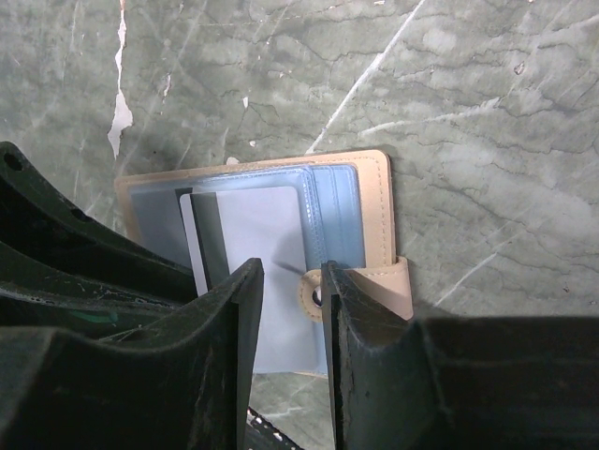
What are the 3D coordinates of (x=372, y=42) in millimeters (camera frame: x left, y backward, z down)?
(-23, -126, -62)

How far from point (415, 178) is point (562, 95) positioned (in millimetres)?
49

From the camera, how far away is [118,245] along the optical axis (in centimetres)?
16.4

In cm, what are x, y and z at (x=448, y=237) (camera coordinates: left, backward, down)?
(-5.1, -13.1, 0.5)

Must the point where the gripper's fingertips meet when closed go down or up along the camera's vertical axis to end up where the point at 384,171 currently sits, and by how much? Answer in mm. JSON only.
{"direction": "up", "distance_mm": 35}

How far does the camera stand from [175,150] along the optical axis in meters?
0.187

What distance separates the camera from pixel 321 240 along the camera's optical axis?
15.1 centimetres

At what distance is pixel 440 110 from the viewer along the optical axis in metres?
0.121

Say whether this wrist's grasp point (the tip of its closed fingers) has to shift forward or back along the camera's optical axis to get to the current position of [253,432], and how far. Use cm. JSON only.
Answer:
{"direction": "forward", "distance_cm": 6.9}

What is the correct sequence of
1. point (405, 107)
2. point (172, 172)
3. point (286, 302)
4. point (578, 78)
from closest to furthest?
point (578, 78) → point (405, 107) → point (286, 302) → point (172, 172)

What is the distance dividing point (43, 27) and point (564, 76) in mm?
264

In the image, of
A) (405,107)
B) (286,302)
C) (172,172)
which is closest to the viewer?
(405,107)

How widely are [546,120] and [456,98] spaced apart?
2.7 cm

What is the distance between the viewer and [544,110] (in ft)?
0.352

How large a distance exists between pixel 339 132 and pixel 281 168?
2.8 cm

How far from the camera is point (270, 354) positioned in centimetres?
17.3

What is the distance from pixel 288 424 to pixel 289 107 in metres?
0.166

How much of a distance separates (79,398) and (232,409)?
2.22 inches

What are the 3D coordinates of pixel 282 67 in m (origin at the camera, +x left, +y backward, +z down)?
(0.010, -0.146, -0.061)

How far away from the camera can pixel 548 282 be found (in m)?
0.119

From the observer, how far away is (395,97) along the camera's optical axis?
0.417 feet

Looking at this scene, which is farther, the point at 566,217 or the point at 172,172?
the point at 172,172

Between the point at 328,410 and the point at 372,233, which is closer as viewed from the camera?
the point at 372,233

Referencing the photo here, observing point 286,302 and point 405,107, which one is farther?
point 286,302

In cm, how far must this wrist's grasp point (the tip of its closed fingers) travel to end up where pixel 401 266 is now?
4.0

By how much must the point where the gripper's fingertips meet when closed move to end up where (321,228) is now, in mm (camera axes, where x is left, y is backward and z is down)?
(-9, 0, -14)

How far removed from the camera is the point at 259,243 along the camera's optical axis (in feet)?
0.529
